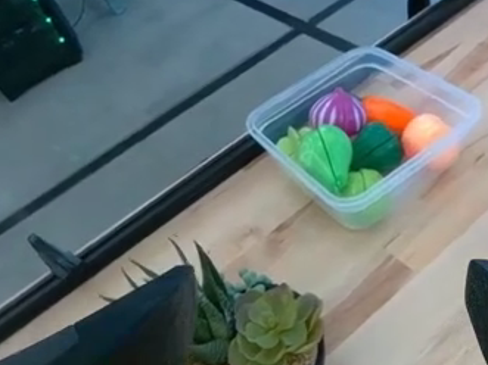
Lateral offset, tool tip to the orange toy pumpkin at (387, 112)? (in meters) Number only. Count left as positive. -0.091
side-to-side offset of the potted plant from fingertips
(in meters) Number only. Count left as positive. 0.029
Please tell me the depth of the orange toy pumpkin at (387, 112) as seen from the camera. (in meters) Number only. 0.481
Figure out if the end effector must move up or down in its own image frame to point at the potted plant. down
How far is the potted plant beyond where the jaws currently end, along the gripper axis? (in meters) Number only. 0.157
